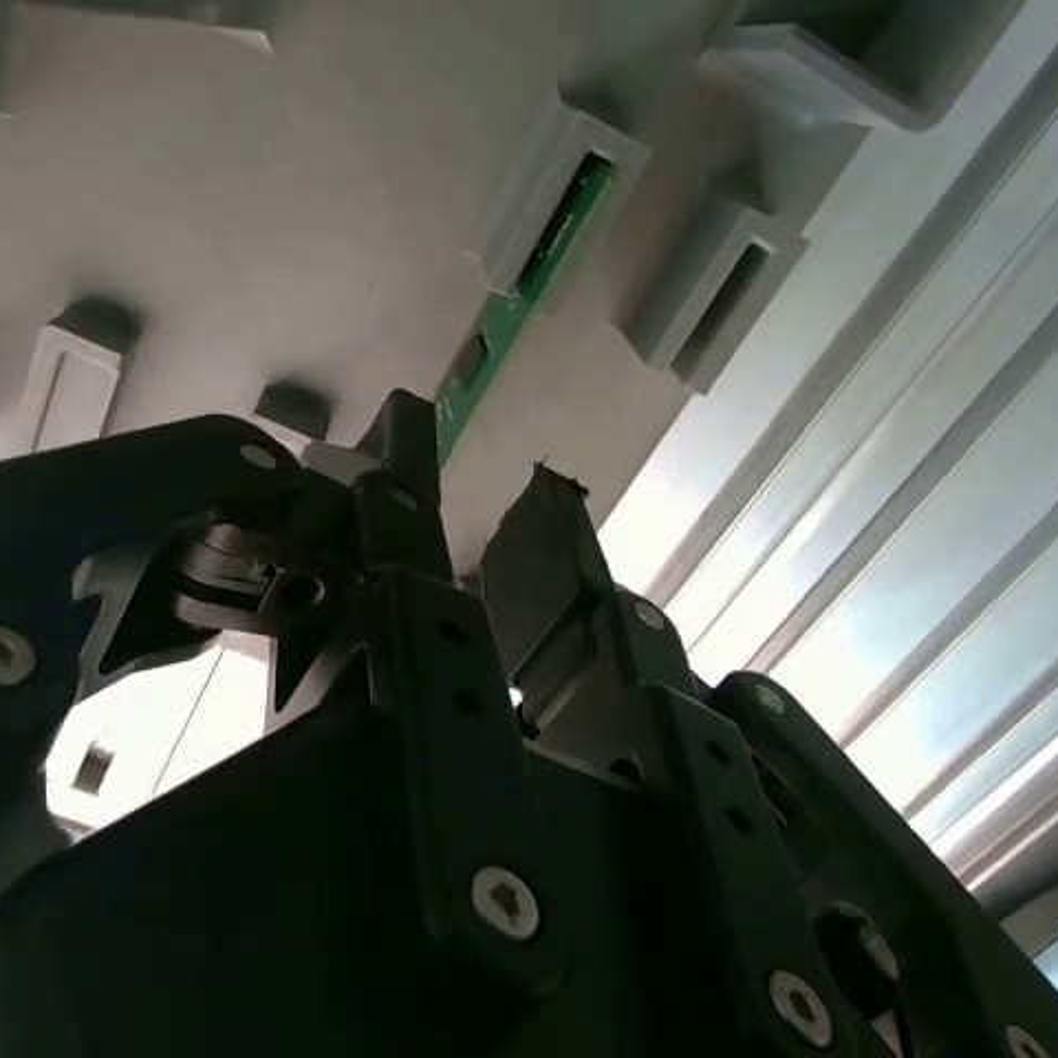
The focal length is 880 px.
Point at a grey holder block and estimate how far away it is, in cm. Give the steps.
Pixel: (732, 258)
Edge pixels: (659, 366), (762, 215)
Size in pixels = √((762 - 659)² + (366 - 215)²) = 183 px
Actual size ≈ 3.3 cm
Distance = focal length · actual size / size in pixels = 880 · 3.3 / 183 = 15.9 cm
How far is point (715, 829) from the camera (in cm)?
8.2
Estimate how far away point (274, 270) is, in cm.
18.9
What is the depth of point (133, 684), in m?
0.257
